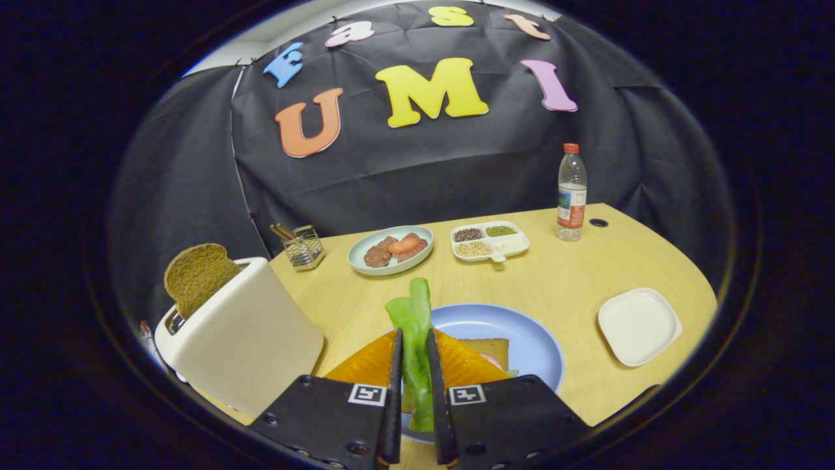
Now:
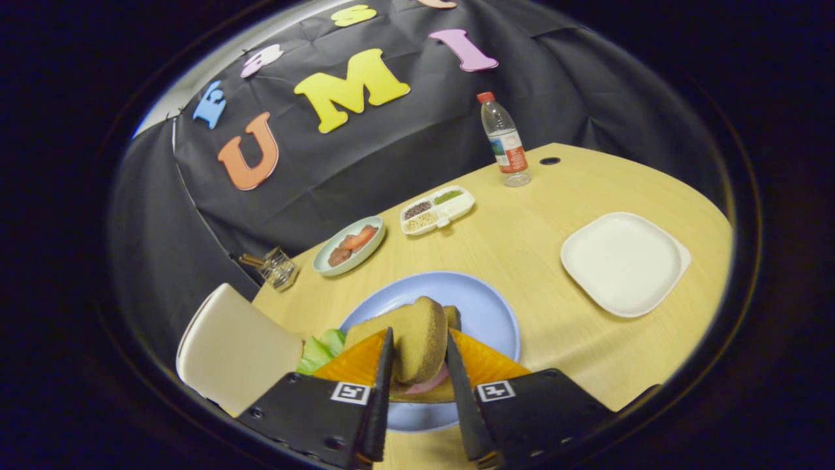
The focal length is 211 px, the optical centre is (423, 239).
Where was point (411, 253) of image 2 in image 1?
[459, 278]
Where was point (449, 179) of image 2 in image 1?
[501, 211]
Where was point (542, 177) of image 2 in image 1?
[590, 238]
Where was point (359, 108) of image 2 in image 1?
[433, 114]
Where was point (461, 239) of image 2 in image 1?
[512, 277]
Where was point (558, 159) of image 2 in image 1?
[606, 223]
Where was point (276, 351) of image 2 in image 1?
[297, 348]
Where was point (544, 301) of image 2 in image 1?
[576, 348]
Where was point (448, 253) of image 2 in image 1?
[498, 288]
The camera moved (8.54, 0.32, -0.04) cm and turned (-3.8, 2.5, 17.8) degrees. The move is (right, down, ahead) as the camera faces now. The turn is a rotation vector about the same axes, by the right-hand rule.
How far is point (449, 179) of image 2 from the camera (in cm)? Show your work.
In image 1: (501, 211)
Lens distortion: too large to triangulate
Estimated depth ≈ 73.7 cm
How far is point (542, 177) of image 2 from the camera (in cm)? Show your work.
In image 1: (590, 238)
Lens distortion: too large to triangulate
Estimated depth ≈ 41.4 cm
